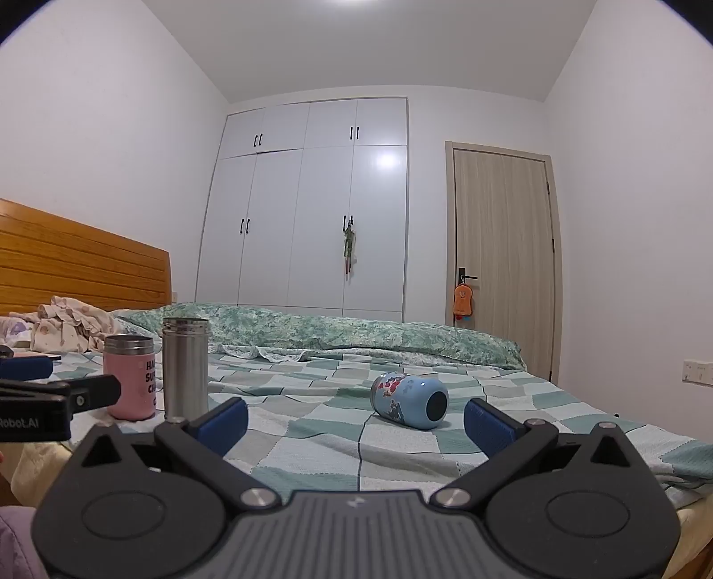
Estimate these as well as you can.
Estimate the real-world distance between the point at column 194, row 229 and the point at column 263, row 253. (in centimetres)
65 cm or so.

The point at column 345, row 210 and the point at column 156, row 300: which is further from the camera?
The point at column 345, row 210 is further away.

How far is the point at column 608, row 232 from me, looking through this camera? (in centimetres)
About 153 cm from the camera.

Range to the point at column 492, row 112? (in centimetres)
That's 223 cm.

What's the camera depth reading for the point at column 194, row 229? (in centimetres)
Roughly 241 cm from the viewpoint.

